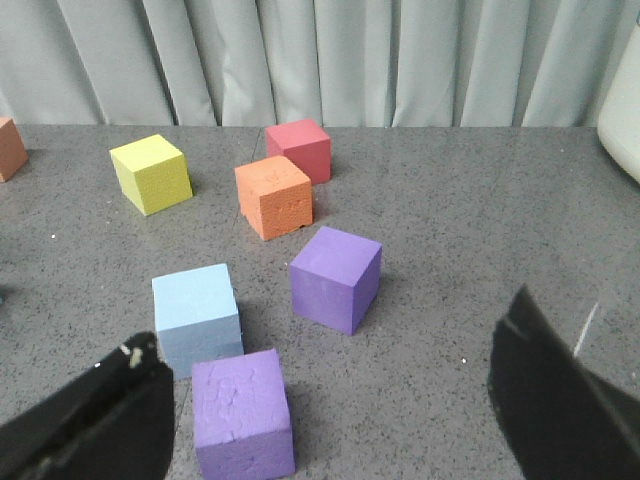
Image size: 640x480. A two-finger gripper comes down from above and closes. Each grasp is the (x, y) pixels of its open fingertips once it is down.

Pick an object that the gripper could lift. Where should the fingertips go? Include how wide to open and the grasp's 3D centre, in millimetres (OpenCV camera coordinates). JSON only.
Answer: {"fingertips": [[241, 214], [315, 194]], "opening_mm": 86, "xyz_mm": [-40, -26, 529]}

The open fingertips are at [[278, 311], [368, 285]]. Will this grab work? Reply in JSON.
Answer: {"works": false, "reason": "finger_hits_object"}

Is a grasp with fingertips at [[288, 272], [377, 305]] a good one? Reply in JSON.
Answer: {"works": true}

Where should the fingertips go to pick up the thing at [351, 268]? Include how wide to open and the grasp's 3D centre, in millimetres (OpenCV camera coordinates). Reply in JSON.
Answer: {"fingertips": [[288, 271], [386, 292]], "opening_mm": 90, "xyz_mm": [17, 47, 435]}

